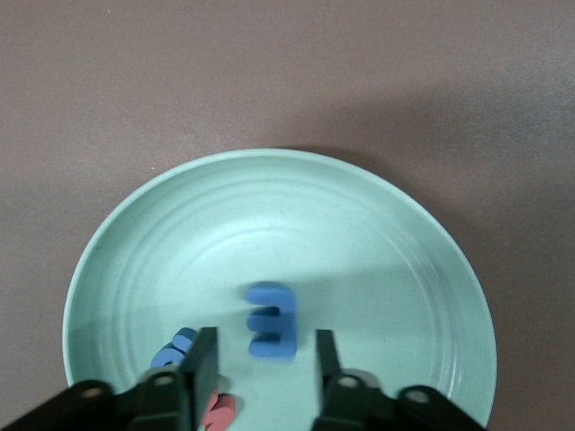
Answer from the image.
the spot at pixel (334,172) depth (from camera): 16.3cm.
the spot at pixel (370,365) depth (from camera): 19.4cm.
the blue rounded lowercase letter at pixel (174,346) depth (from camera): 19.9cm.
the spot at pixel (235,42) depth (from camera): 18.1cm.
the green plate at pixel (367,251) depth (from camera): 18.4cm.
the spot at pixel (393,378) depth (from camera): 19.3cm.
